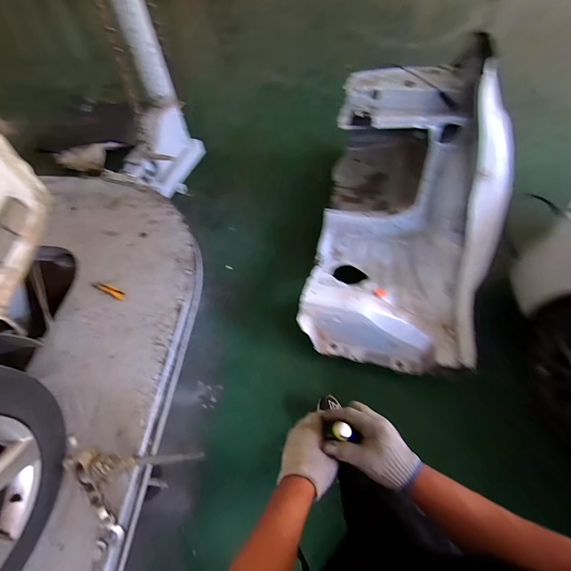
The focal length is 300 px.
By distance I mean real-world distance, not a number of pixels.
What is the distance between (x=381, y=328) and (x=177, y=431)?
105.0 cm

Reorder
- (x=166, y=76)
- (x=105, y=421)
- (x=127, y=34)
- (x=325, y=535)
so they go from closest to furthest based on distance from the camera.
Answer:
1. (x=325, y=535)
2. (x=105, y=421)
3. (x=127, y=34)
4. (x=166, y=76)

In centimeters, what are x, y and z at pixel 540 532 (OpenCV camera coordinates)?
(31.7, 30.6, 37.2)

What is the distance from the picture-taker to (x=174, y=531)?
121.8cm

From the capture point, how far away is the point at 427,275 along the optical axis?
4.808 ft

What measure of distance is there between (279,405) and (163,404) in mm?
604

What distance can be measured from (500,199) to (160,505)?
76.43 inches

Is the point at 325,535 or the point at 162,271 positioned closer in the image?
the point at 325,535

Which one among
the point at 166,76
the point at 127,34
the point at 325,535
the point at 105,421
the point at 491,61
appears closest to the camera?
the point at 325,535

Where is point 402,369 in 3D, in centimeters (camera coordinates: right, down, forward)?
(54.6, 39.3, 140.1)

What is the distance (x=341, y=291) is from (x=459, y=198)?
0.70 meters

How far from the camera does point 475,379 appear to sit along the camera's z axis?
1248 millimetres

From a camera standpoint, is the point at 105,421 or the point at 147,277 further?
the point at 147,277

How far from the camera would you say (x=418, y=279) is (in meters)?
1.49

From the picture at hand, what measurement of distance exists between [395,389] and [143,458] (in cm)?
98.2

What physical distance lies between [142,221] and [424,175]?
1396mm

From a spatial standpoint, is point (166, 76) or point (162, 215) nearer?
point (162, 215)

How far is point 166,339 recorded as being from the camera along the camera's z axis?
108.7 cm

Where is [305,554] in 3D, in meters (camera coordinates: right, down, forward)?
(0.036, 0.476, 0.531)

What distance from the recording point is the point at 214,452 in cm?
141.5

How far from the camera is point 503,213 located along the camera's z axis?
4.549 ft

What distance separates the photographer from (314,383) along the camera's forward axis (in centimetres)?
142.7

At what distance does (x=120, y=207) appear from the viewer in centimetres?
145.8
